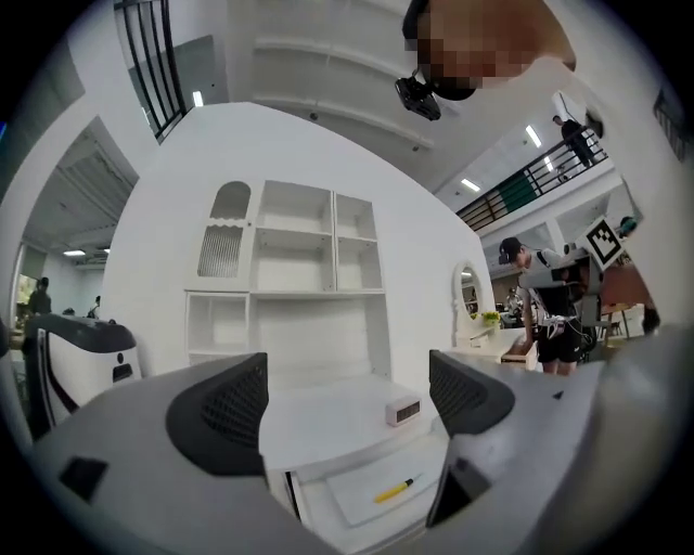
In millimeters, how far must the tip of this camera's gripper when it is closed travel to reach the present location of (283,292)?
665

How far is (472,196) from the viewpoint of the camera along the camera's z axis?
17.918ft

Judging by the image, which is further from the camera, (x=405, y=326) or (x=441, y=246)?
(x=441, y=246)

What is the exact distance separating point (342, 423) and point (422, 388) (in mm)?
933

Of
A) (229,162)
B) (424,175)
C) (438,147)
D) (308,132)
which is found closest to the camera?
(229,162)

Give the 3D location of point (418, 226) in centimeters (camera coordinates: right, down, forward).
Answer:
(65.9, -49.3, 150.1)

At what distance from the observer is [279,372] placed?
0.81 metres

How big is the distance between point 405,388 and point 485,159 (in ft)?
21.20

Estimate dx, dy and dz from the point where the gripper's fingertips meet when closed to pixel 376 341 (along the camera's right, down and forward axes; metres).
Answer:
(0.154, 0.356, 0.857)

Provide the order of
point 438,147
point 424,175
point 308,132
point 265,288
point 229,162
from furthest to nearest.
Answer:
point 424,175, point 438,147, point 308,132, point 229,162, point 265,288

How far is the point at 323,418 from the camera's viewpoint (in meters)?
0.49

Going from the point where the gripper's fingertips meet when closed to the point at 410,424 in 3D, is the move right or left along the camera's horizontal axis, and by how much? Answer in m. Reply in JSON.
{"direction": "right", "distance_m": 0.192}

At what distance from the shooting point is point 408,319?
118.2 cm

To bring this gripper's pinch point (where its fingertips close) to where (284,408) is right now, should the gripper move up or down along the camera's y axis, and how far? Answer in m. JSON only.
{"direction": "down", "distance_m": 0.515}

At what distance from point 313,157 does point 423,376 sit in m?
2.10

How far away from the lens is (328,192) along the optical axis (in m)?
0.94

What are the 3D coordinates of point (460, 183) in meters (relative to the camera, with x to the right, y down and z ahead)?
(4.053, -3.433, 4.920)

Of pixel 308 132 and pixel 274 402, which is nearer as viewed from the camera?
pixel 274 402

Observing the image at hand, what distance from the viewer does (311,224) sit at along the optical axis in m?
1.08

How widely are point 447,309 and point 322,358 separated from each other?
1174 millimetres

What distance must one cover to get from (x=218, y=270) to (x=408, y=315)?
3.984 ft

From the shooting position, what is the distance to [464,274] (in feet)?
5.22

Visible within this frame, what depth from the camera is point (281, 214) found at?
40.06 inches

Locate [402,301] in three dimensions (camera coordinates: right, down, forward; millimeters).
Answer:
(396, 196, 1203)

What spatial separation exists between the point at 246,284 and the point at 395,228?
1207 millimetres

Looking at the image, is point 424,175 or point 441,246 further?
point 424,175

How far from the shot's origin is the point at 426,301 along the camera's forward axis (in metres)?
1.30
